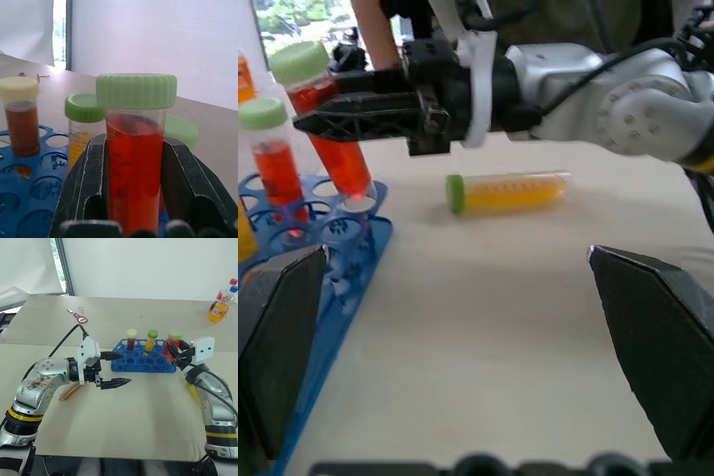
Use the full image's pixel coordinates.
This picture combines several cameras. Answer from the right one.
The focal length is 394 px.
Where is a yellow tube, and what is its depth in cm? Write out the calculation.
Position in the image: (507, 191)
Opposite edges: (447, 195), (563, 193)
Span in pixels = √((563 - 447)² + (195 - 193)²) = 116 px
Real span ≈ 11.3 cm
Distance from the camera = focal length × real span / span in pixels = 394 × 11.3 / 116 = 38.4 cm
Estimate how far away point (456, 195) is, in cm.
36.8
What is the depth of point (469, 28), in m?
0.23
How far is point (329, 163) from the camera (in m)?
0.29
